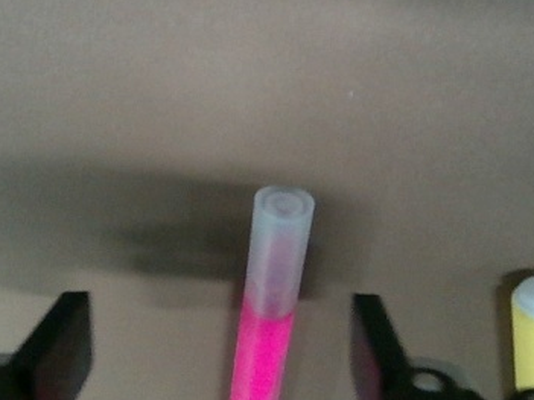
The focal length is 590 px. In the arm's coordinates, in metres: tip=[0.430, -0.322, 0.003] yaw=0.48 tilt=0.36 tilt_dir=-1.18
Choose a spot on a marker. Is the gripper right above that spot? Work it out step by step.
Marker: pixel (262, 388)
Going straight down, the gripper lands at: (223, 306)
Error right in the image ≈ 0.011 m
Error up in the image ≈ -0.025 m
Image right, in the arm's axes = (cos(yaw), sin(yaw)) = (cos(0.48), sin(0.48)) = (0.887, 0.462)
Image up, in the arm's axes = (-sin(yaw), cos(yaw)) = (-0.462, 0.887)
Move = error right · image right + error up · image up = 0.011 · (0.887, 0.462) + (-0.025) · (-0.462, 0.887) = (0.021, -0.017) m
Target = tip + move = (0.430, -0.322) + (0.021, -0.017) = (0.451, -0.339) m
Distance to move = √(0.021² + (-0.017)²) = 0.027 m
Lined up (within 0.02 m)? 0.027 ≥ 0.02, so no
